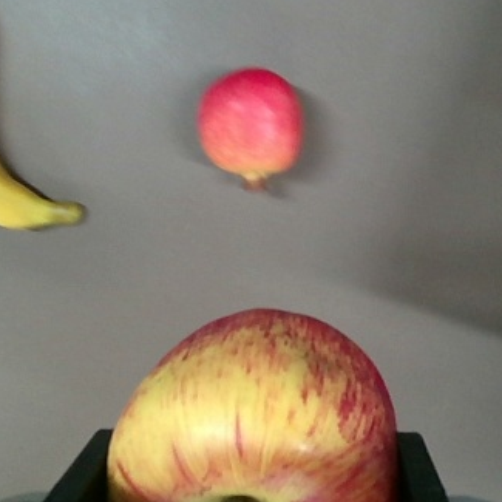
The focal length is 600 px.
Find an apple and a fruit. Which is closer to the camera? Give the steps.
Apple: at (254, 444), depth ~ 11.9 cm
Fruit: at (251, 118), depth ~ 40.6 cm
Compare the depths: 11.9 < 40.6
Closer to the camera: apple
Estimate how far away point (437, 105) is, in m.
0.465
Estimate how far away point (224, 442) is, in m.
0.120
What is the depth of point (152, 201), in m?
0.491
